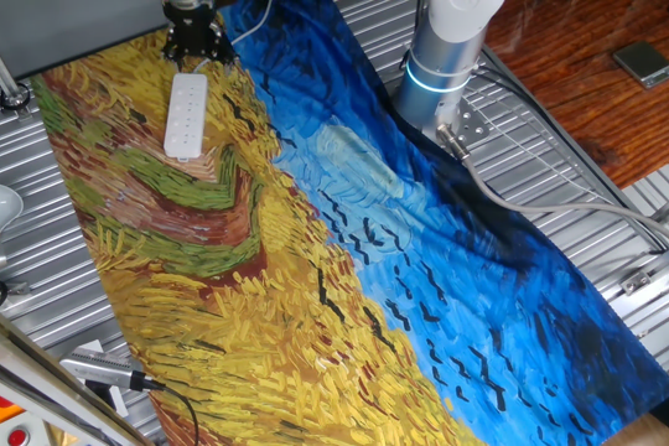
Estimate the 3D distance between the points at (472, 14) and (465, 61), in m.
0.117
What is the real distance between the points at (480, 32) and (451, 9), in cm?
8.1
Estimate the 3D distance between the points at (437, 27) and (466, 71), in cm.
12.2
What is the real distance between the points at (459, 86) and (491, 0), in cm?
21.4
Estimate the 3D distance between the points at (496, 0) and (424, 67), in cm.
19.2
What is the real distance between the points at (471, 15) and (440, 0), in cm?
5.5
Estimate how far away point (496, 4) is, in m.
0.889
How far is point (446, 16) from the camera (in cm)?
93.3
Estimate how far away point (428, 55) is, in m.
1.024
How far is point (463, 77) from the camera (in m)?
1.062
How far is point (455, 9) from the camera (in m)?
0.914
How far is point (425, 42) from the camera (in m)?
1.011
